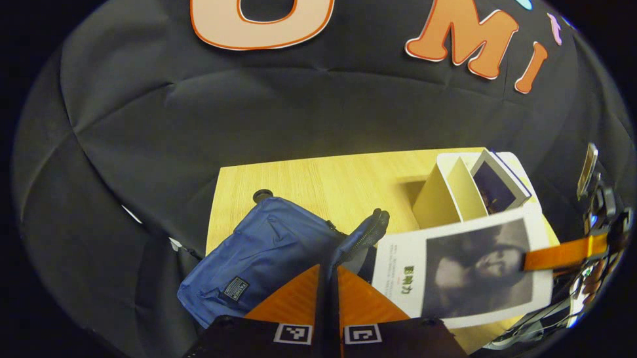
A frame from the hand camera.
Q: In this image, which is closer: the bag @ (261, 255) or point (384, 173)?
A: the bag @ (261, 255)
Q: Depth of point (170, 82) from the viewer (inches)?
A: approximately 13.4 inches
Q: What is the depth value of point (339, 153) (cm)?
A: approximately 66.4 centimetres
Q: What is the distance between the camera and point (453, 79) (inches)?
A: approximately 16.7 inches
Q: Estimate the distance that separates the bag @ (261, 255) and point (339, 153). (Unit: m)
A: approximately 0.442 metres
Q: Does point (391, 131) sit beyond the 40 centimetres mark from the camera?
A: yes
